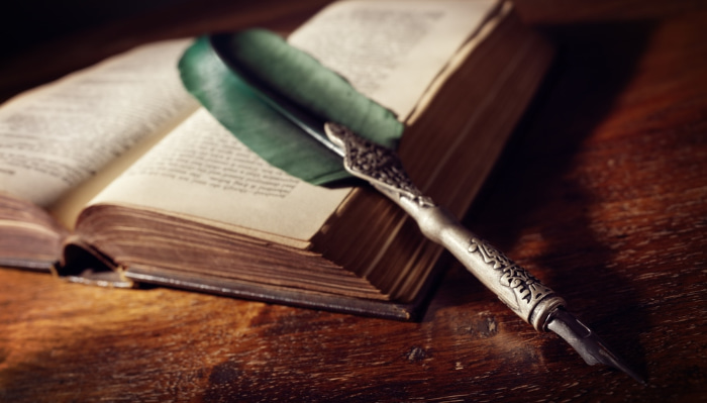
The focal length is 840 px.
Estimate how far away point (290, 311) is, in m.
0.278
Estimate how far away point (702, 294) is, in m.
0.240
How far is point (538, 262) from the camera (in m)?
0.268
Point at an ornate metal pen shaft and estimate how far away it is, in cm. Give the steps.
Pixel: (473, 247)
Edges: (324, 126), (642, 381)
Apparent size = √((642 - 324)² + (381 - 126)²) = 408 px
Physical size ≈ 12.1 cm
Distance = focal length · physical size / apparent size = 840 · 12.1 / 408 = 24.9 cm
